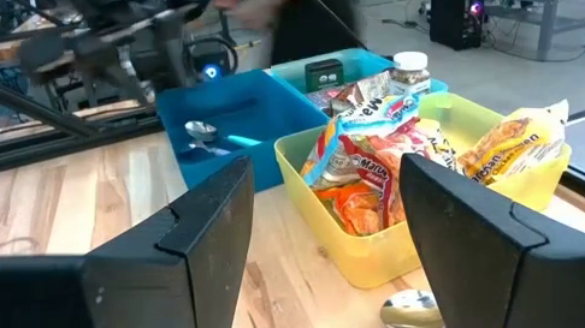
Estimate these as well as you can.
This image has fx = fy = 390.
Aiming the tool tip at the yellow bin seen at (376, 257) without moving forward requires two inches right and seven inches down.
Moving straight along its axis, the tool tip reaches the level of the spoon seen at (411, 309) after five inches.
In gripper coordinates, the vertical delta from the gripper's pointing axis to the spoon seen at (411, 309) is seven inches down.
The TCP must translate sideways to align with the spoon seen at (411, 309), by three inches right.
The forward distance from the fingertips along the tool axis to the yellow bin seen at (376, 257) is six inches.
